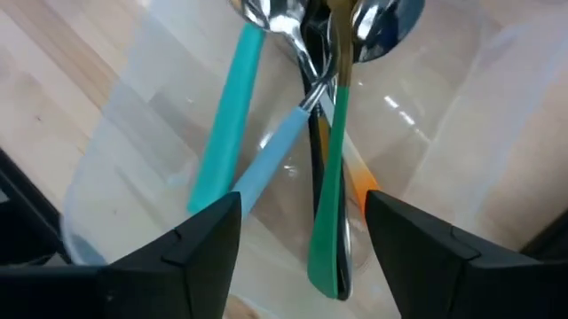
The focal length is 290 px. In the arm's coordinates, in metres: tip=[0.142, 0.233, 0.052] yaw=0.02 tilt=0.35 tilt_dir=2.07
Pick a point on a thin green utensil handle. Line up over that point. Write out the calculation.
Thin green utensil handle: at (322, 258)
Going straight down, the gripper lands at: (314, 195)
Offset right in the image ~ 0.003 m
Offset up in the image ~ -0.033 m
Image right, in the arm's axes = (cos(yaw), sin(yaw)) = (cos(0.02), sin(0.02)) = (1.000, 0.020)
Image up, in the arm's axes = (-sin(yaw), cos(yaw)) = (-0.020, 1.000)
Move = offset right * image right + offset up * image up = 0.003 * (1.000, 0.020) + (-0.033) * (-0.020, 1.000) = (0.004, -0.033) m
Target = tip + move = (0.142, 0.233) + (0.004, -0.033) = (0.146, 0.200) m
Length of the move = sqrt(0.004**2 + (-0.033)**2) = 0.033 m
Lined up already (within 0.02 m)? 0.033 >= 0.02, so no
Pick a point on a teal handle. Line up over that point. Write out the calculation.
Teal handle: at (216, 175)
Going straight down, the gripper lands at: (314, 195)
Offset right in the image ~ -0.054 m
Offset up in the image ~ 0.007 m
Image right, in the arm's axes = (cos(yaw), sin(yaw)) = (cos(0.02), sin(0.02)) = (1.000, 0.020)
Image up, in the arm's axes = (-sin(yaw), cos(yaw)) = (-0.020, 1.000)
Move = offset right * image right + offset up * image up = -0.054 * (1.000, 0.020) + 0.007 * (-0.020, 1.000) = (-0.054, 0.006) m
Target = tip + move = (0.142, 0.233) + (-0.054, 0.006) = (0.088, 0.239) m
Length of the move = sqrt((-0.054)**2 + 0.006**2) = 0.054 m
Lined up already (within 0.02 m)? 0.054 >= 0.02, so no
